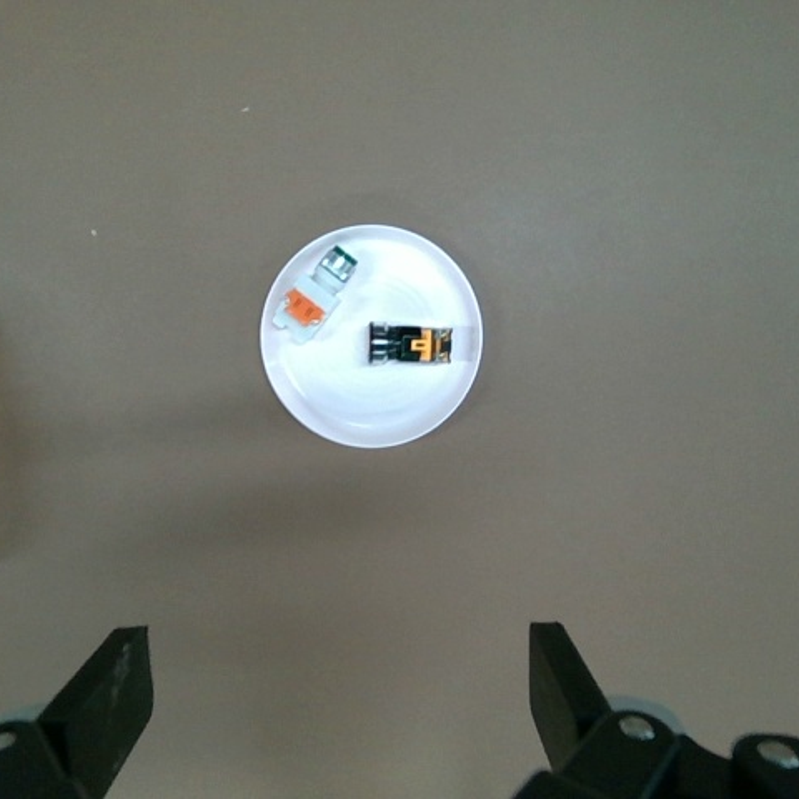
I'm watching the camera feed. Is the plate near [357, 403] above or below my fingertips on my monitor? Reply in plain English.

The plate near [357, 403] appears above the fingertips in the camera image.

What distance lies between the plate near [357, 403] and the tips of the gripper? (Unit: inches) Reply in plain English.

Something like 15.7 inches.

